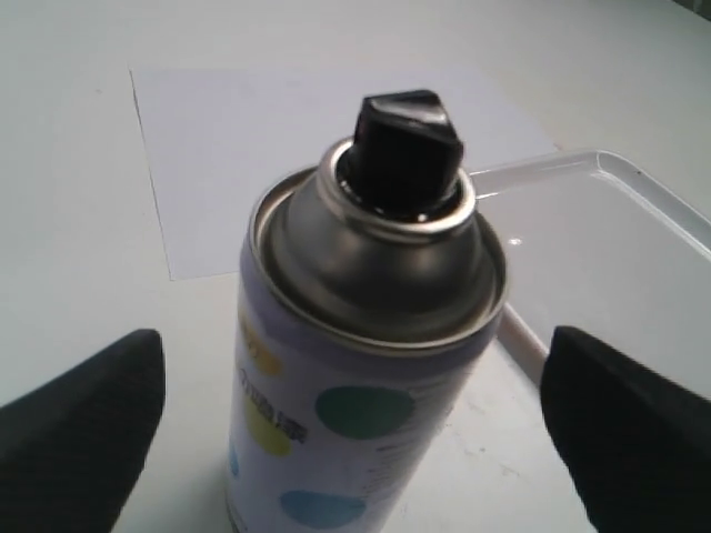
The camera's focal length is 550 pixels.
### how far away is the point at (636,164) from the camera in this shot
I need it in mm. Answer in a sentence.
Measured from the camera, the point at (636,164) is 402 millimetres away.

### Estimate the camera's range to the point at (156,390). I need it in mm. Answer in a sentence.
The distance from the camera to the point at (156,390) is 104 millimetres.

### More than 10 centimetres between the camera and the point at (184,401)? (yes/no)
Yes

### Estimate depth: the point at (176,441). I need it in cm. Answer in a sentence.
The distance from the camera to the point at (176,441) is 21.3 centimetres.

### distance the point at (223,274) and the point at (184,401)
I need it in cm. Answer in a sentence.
distance from the point at (223,274) to the point at (184,401) is roughly 7.0 centimetres

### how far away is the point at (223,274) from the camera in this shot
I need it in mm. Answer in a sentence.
The point at (223,274) sits 275 millimetres from the camera.

